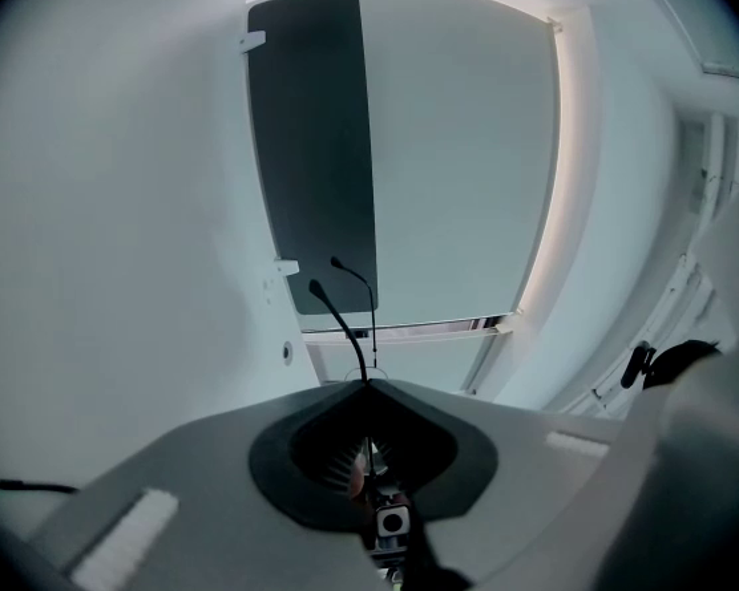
<question>Is the spot at pixel (218, 306) located more distant from the camera compared to the spot at pixel (416, 258)?
(A) No
(B) Yes</question>
<answer>(A) No</answer>
<question>Is the spot at pixel (339, 340) located more distant from the camera compared to the spot at pixel (221, 403)?
(A) Yes
(B) No</question>
<answer>(A) Yes</answer>
<question>Is the spot at pixel (360, 242) located more distant from the camera compared to the spot at pixel (198, 222)?
(A) No
(B) Yes</question>
<answer>(B) Yes</answer>
<question>How far into the scene is the spot at pixel (319, 186), counting from the camera?
(A) 84.5cm
(B) 184.5cm
(C) 38.7cm</question>
<answer>(C) 38.7cm</answer>
